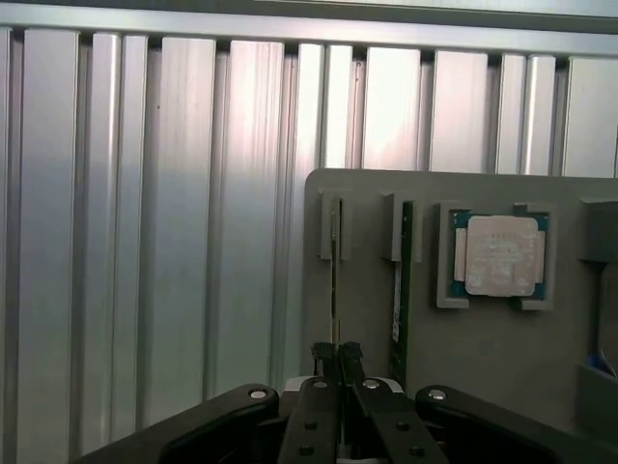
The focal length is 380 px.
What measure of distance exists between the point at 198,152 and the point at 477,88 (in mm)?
167

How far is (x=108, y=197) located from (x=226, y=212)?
0.229 feet

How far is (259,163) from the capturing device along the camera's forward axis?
0.727ft

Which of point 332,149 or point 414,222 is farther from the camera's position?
point 332,149

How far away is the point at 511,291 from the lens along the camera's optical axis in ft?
0.668

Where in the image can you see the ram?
(335, 260)

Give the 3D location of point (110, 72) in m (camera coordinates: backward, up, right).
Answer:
(-0.219, 0.096, -0.115)

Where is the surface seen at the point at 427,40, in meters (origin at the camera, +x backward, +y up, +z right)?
(-0.220, 0.115, 0.069)

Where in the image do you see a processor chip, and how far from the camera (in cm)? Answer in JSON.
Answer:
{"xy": [500, 254], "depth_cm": 20.2}

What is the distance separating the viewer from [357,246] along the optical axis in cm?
21.5

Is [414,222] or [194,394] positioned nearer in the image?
[414,222]

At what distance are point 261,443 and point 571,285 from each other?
0.204 meters

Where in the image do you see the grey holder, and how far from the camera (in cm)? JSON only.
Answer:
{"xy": [484, 359], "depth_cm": 21.7}

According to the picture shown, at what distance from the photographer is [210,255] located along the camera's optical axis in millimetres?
223

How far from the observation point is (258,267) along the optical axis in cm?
22.3

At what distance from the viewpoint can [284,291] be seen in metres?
0.224

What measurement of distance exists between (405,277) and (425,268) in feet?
0.082

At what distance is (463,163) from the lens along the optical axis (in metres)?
0.222

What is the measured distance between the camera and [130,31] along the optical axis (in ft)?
0.717
